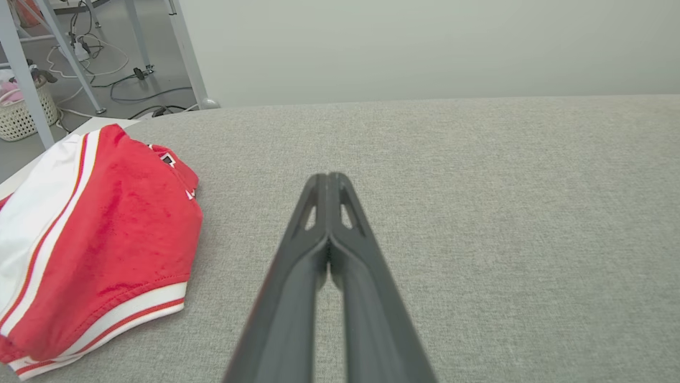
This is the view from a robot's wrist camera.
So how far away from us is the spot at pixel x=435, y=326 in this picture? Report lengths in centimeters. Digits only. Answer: 22.9
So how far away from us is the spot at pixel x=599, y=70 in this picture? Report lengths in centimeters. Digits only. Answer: 62.4
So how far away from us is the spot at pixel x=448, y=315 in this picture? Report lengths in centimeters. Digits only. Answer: 23.3
